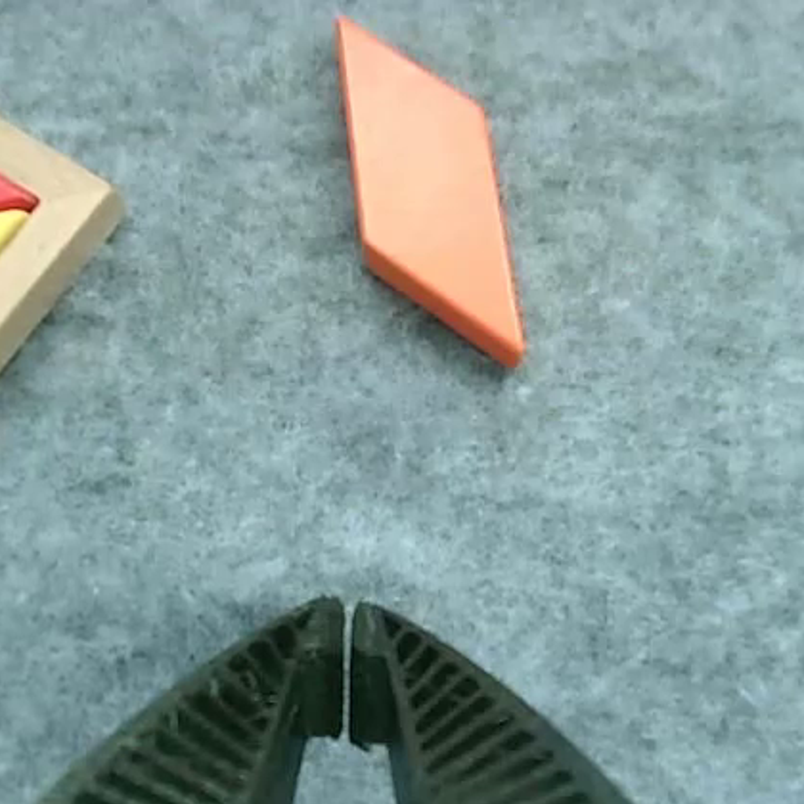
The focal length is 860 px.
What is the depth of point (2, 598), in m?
0.15
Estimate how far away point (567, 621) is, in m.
0.14
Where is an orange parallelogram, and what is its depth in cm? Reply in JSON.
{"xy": [433, 188], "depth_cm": 15.5}
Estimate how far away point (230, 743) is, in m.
0.10
